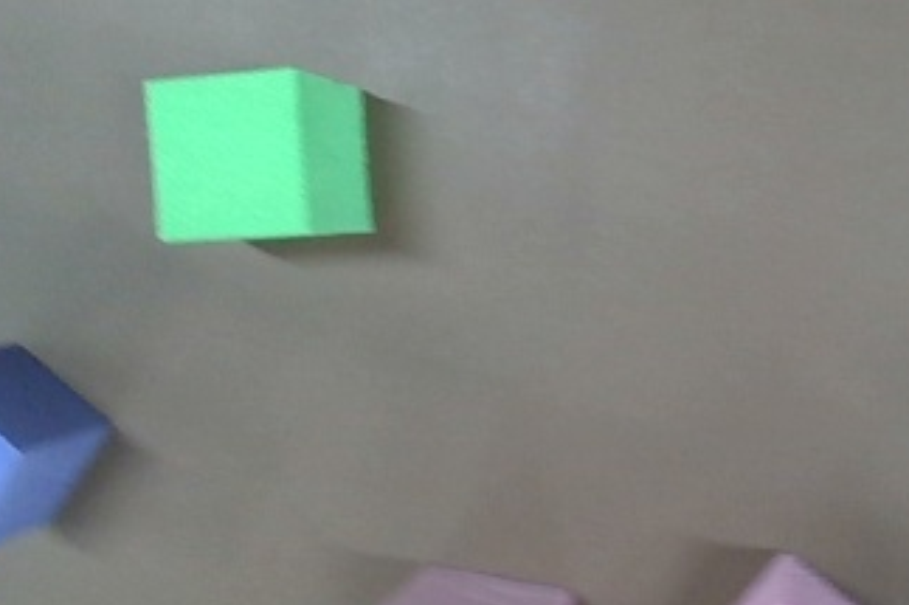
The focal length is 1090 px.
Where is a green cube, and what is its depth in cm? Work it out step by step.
Location: (254, 156)
Opposite edges: (150, 161), (369, 149)
Apparent size = sqrt((369 - 150)^2 + (161 - 149)^2) = 219 px
Physical size ≈ 8.6 cm
Depth = focal length * physical size / apparent size = 1090 * 8.6 / 219 = 42.8 cm
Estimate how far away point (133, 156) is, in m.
0.47
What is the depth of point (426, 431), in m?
0.46
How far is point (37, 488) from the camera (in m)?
0.46
